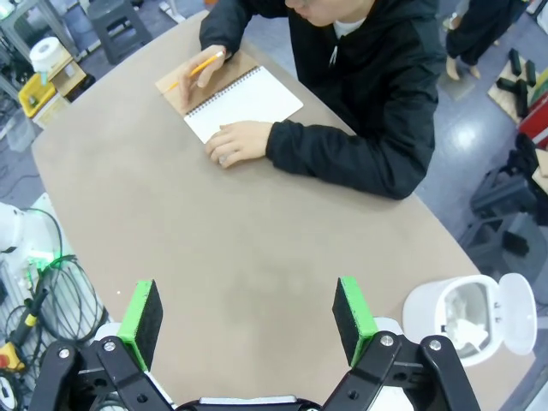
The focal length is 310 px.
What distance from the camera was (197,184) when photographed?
0.576m

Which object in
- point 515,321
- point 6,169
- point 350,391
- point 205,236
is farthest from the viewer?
point 6,169

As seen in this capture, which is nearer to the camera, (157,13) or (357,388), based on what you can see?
(357,388)

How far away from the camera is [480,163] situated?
5.011 feet

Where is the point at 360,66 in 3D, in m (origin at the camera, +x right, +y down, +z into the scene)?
(0.178, -0.303, 0.580)

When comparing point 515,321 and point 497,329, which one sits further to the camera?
point 497,329

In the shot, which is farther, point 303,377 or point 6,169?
point 6,169

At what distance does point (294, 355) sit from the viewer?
492mm

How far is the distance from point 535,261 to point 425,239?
93.3 cm

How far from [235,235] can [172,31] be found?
57.3 cm

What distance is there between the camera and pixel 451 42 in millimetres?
1457

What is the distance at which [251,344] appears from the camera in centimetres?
49.9

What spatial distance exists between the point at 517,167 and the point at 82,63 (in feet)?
9.025

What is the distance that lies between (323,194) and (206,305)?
0.943 ft

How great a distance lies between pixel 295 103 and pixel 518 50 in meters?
2.608

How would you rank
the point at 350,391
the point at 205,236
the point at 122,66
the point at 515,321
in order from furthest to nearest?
the point at 122,66 > the point at 205,236 > the point at 515,321 > the point at 350,391

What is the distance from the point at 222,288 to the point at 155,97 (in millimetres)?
445

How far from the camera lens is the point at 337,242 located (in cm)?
54.0

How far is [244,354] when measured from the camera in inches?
19.47

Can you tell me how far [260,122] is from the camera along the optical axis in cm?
56.3

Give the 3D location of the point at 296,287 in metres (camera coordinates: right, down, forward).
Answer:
(0.038, 0.128, 0.522)

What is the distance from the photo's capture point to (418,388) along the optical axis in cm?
8.6

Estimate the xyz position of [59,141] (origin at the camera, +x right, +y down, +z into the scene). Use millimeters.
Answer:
(-524, -173, 619)
